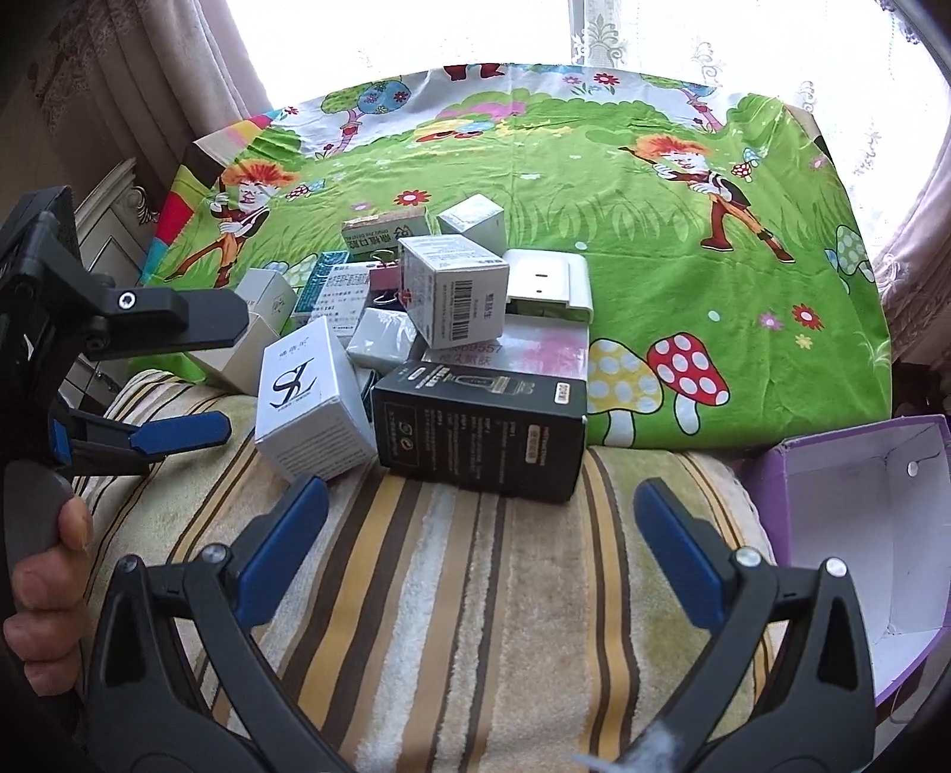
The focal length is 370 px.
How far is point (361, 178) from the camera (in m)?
0.402
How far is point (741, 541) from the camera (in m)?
0.119
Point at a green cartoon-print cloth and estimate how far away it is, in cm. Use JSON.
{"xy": [737, 328], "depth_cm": 22.3}
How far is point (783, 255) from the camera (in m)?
0.255
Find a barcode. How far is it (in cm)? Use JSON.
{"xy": [460, 288], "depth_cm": 16.4}
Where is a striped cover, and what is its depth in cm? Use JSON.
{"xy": [447, 629], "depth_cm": 9.2}
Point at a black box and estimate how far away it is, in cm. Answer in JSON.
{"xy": [506, 433], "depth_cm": 13.0}
